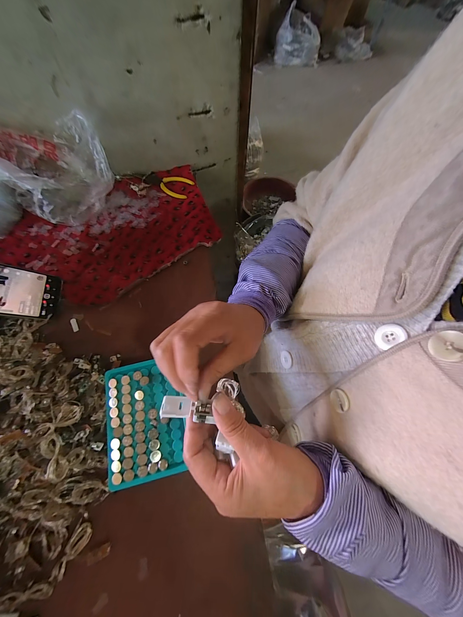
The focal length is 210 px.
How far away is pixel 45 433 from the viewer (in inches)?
9.72

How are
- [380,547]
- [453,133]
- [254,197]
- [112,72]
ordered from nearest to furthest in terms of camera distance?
1. [453,133]
2. [380,547]
3. [112,72]
4. [254,197]

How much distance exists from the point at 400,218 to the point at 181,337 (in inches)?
8.06

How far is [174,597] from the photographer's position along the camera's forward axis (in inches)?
9.03

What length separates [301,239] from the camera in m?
0.324

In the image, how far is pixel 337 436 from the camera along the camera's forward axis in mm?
219

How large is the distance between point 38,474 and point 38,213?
41.4cm

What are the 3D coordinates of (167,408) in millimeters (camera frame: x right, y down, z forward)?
(-59, 93, 199)

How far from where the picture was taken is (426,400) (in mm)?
158

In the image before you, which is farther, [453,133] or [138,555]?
[138,555]

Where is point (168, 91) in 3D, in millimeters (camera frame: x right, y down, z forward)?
(-107, -368, 364)

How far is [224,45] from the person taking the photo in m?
0.329

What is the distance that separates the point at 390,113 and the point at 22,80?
48.5 centimetres

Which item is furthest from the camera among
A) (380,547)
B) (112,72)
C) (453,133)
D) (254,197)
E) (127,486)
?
(254,197)

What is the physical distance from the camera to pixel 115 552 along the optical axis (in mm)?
244

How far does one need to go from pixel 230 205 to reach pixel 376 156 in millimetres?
453

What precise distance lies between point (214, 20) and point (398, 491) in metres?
0.585

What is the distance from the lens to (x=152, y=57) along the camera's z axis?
32.4cm

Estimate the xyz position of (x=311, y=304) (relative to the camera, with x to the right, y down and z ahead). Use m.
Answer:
(0.094, -0.005, 0.252)

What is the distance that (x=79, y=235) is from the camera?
1.309 feet

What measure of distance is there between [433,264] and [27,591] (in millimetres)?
508

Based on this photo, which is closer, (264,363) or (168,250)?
(264,363)

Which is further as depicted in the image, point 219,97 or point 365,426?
point 219,97
